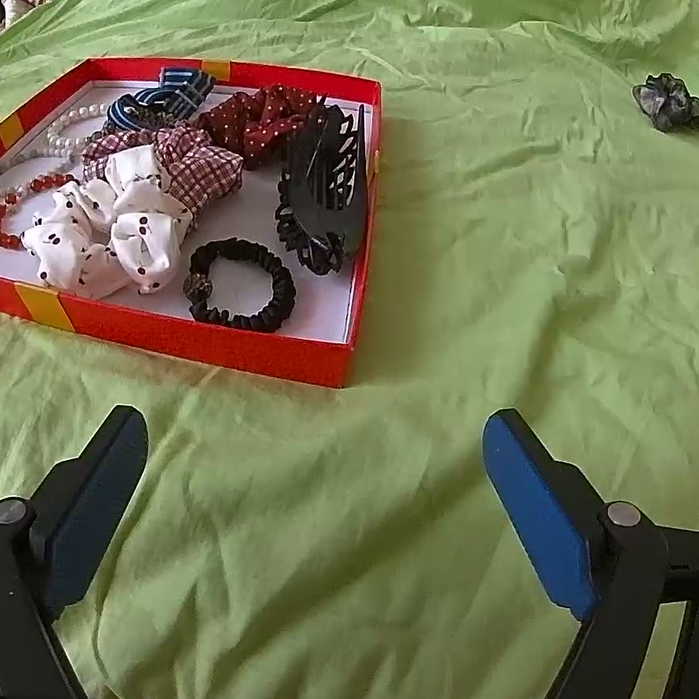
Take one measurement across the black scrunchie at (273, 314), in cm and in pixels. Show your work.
Physical size ≈ 5.1 cm
Opposite edges: (188, 273), (294, 295)
Apparent size = √((294 - 188)² + (295 - 273)²) = 108 px
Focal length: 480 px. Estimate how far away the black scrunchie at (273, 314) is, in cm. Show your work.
Distance from the camera = focal length × physical size / apparent size = 480 × 5.1 / 108 = 22.7 cm
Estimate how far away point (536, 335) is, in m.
0.21
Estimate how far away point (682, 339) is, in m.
0.22
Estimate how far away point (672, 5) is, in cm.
47.4
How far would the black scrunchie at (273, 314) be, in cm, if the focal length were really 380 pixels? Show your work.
Distance from the camera = focal length × physical size / apparent size = 380 × 5.1 / 108 = 17.9 cm
